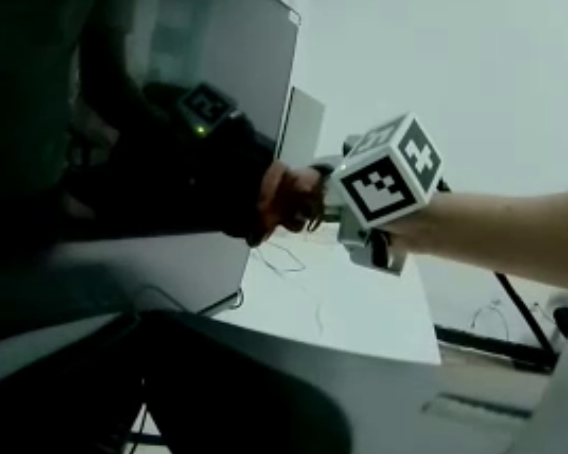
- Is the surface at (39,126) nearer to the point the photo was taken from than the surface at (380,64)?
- Yes
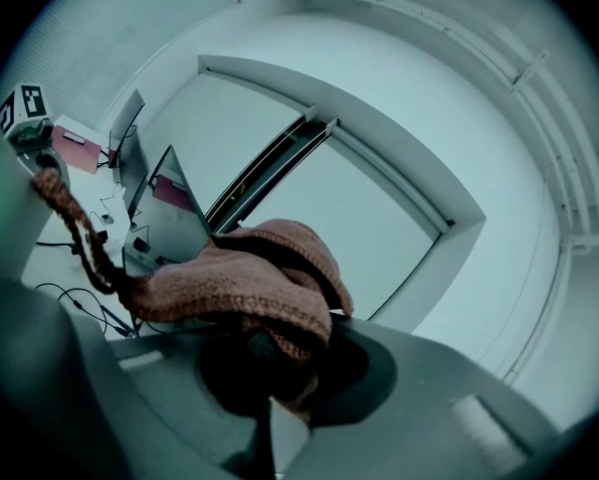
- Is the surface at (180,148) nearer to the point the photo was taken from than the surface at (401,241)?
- No
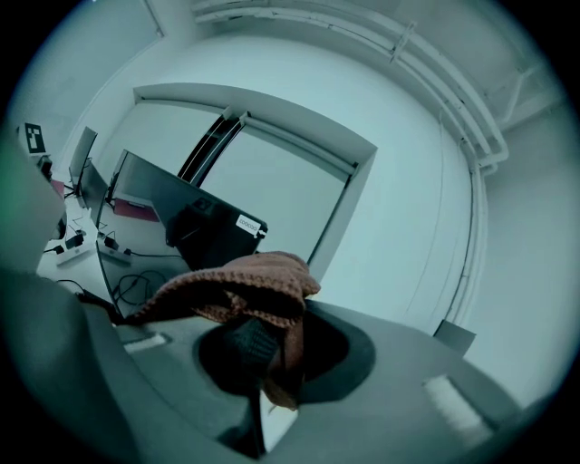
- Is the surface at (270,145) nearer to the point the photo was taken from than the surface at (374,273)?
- No
